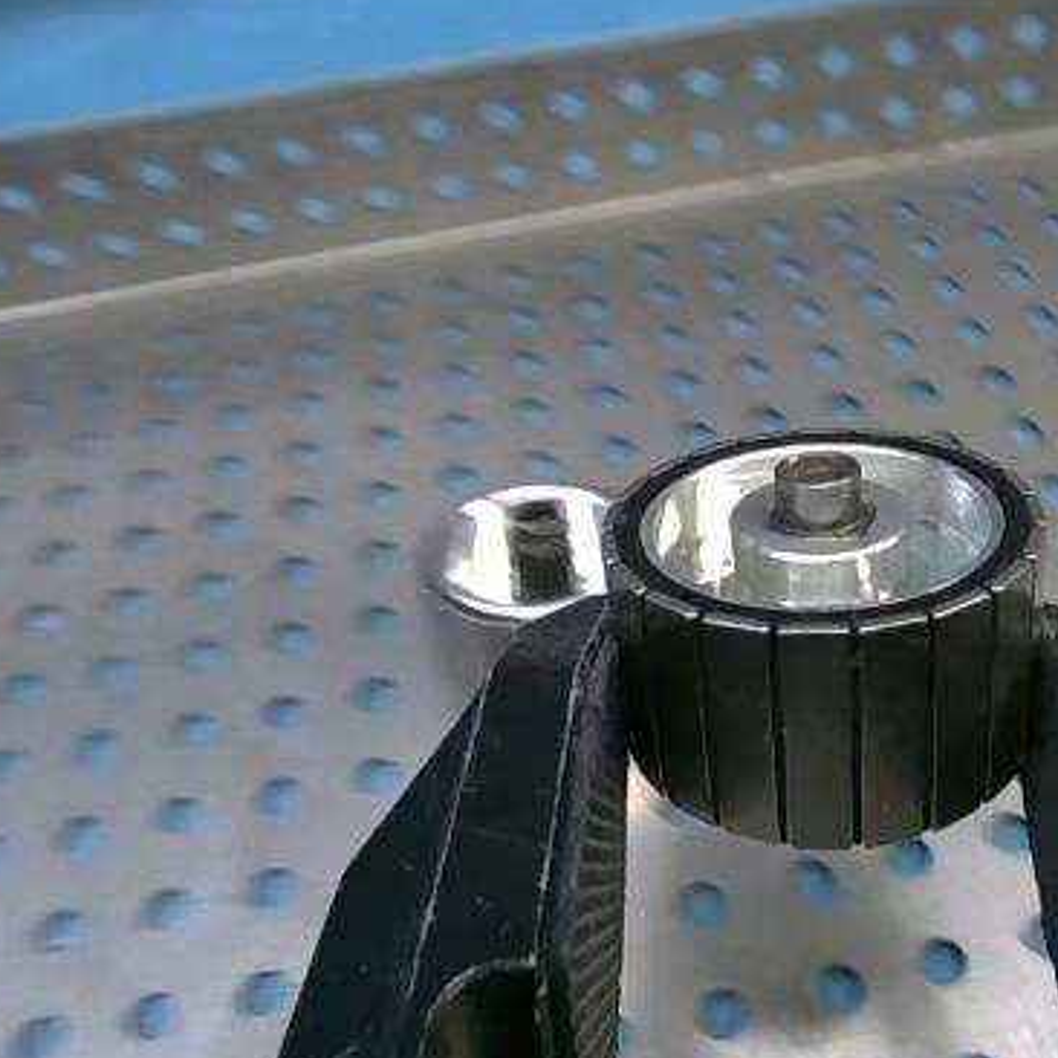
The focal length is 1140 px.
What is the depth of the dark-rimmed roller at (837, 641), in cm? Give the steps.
Physical size ~ 3.2 cm
Edge pixels: (622, 641), (1033, 641)
Size in pixels = 1033 - 622 = 411 px
Distance = focal length * physical size / size in pixels = 1140 * 3.2 / 411 = 8.9 cm
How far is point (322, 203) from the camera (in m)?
0.26
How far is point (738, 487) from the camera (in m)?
0.10
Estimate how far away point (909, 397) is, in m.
0.21
